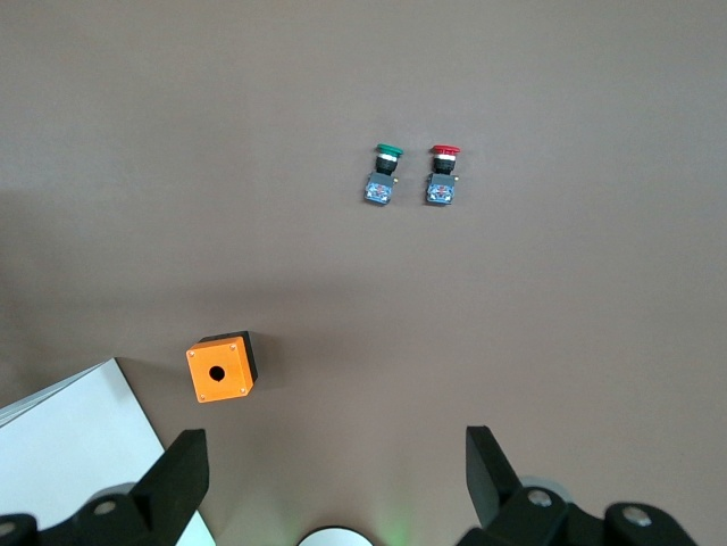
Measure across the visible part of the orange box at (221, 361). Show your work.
Real size ≈ 8.8 cm
Opposite edges: (216, 336), (228, 397)
Size in the image = √((228 - 216)² + (397 - 336)²) = 62 px
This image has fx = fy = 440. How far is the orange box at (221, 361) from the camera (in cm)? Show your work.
Distance from the camera = focal length · real size / size in the image = 440 · 8.8 / 62 = 62.5 cm
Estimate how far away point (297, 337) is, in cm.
66.8
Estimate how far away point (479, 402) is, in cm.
68.4
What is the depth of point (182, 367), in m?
0.675
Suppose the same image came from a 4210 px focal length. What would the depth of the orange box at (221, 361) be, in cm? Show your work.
Distance from the camera = focal length · real size / size in the image = 4210 · 8.8 / 62 = 597.5 cm
